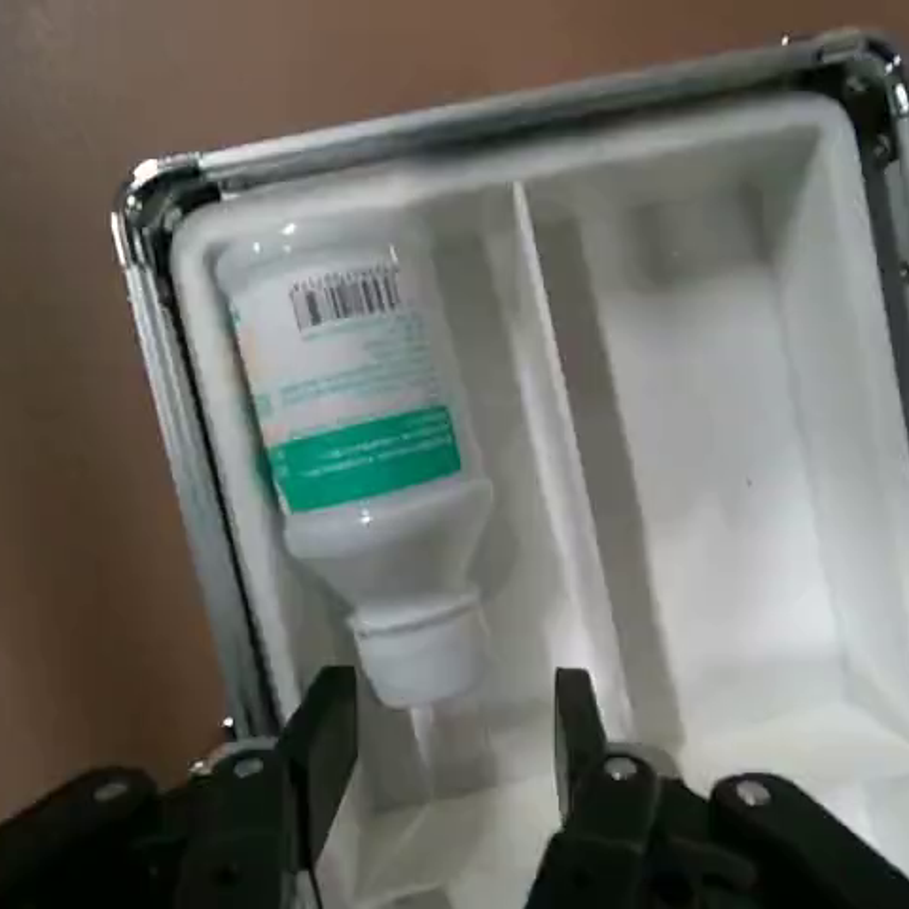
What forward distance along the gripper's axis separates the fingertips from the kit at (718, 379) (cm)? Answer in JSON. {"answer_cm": 3.9}
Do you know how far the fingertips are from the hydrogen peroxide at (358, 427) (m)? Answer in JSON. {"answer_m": 0.062}
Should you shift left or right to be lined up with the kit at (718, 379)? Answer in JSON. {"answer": "right"}
